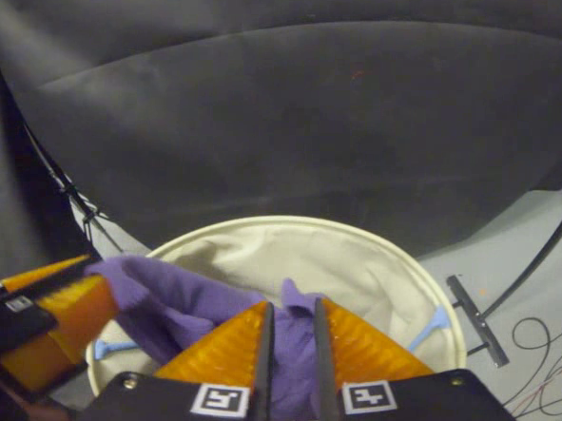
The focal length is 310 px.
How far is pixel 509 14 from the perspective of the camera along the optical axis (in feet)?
0.935

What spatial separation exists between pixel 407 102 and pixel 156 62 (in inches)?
16.59

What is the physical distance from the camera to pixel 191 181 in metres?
0.581

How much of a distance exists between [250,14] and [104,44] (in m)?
0.251

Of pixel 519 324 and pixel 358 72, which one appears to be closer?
pixel 358 72

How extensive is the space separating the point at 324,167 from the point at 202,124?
0.238m

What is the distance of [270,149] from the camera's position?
0.523m

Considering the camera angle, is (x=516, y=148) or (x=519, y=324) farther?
(x=519, y=324)

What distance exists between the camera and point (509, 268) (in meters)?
0.868

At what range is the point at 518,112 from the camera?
42.5 cm

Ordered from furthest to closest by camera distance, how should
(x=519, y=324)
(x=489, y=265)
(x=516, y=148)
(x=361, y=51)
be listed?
(x=489, y=265), (x=519, y=324), (x=516, y=148), (x=361, y=51)

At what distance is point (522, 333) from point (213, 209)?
1.063 meters

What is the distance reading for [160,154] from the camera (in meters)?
0.526

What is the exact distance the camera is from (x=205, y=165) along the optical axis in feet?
1.804

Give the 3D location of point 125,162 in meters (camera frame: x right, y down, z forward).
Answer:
(-0.310, -0.102, 0.540)

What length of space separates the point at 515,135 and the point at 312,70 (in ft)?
1.470

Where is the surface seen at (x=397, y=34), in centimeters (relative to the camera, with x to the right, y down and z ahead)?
(17.6, -29.6, 35.7)

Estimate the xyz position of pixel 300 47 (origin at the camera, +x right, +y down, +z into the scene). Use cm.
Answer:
(2.8, -27.3, 38.8)

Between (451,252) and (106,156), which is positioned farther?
(451,252)

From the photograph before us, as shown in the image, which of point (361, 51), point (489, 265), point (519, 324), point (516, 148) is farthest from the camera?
point (489, 265)

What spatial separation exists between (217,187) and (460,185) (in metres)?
0.526

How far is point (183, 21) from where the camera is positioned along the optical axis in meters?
0.355

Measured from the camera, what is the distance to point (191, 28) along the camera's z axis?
0.364 m
